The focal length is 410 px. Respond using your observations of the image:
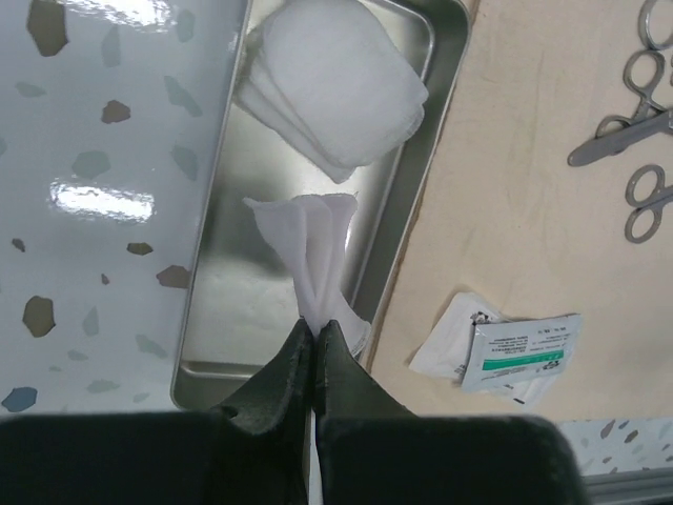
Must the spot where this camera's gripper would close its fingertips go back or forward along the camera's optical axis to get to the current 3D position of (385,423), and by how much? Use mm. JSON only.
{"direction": "back", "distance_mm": 115}

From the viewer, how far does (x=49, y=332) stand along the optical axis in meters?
0.18

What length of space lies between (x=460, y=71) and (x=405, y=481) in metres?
0.18

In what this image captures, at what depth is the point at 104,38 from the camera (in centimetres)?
15.1

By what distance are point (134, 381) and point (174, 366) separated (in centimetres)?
2.1

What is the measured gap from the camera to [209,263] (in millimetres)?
194

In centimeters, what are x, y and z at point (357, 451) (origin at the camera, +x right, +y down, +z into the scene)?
(0.1, 1.5, 3.1)

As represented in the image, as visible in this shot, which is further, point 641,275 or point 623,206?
point 641,275

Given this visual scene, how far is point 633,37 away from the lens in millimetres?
214

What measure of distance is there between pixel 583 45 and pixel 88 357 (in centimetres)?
28.9

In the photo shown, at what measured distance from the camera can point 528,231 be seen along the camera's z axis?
0.24m

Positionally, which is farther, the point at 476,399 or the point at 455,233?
the point at 476,399

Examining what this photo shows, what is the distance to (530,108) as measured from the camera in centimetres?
21.0

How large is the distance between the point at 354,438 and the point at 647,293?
1.139ft

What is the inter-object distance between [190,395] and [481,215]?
0.18 metres

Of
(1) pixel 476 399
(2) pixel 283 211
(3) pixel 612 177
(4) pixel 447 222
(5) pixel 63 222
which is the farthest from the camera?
(1) pixel 476 399

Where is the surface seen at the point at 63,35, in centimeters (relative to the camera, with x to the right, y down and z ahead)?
(-10.1, -8.0, 14.7)

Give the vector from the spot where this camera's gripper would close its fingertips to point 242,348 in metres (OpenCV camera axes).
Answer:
(-0.045, 0.025, 0.068)

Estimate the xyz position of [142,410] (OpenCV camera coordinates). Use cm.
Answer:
(-10.9, 8.4, 22.0)

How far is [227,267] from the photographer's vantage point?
19.8cm

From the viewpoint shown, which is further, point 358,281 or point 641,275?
point 641,275

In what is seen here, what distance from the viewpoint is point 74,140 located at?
160mm

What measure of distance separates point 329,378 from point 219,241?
120mm

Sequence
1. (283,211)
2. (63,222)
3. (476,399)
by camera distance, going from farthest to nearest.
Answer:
(476,399), (63,222), (283,211)

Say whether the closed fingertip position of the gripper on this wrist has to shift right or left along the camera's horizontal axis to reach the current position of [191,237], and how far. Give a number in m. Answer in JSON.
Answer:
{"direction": "left", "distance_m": 0.061}

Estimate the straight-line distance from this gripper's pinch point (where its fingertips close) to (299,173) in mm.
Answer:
77

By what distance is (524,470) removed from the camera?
0.100ft
